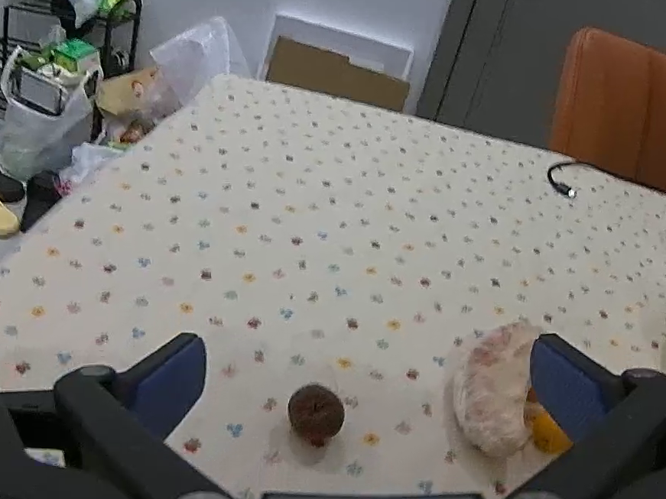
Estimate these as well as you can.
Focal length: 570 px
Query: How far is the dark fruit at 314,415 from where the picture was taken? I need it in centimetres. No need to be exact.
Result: 23cm
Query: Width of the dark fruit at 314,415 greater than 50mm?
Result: no
